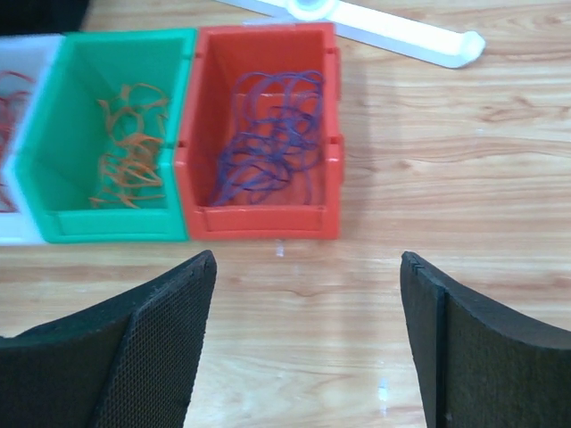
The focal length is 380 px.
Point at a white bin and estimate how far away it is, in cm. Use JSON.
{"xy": [23, 53], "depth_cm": 34.5}
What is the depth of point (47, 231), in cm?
30.4
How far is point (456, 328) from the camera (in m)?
0.088
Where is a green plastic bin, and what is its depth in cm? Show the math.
Location: (105, 61)
Opposite edges: (100, 241), (108, 32)
Size in the image = sqrt((108 - 100)**2 + (241 - 32)**2) = 209 px
Physical size ~ 18.4 cm
Distance = focal length * physical size / size in the image = 380 * 18.4 / 209 = 33.5 cm
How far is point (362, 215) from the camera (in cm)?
33.8
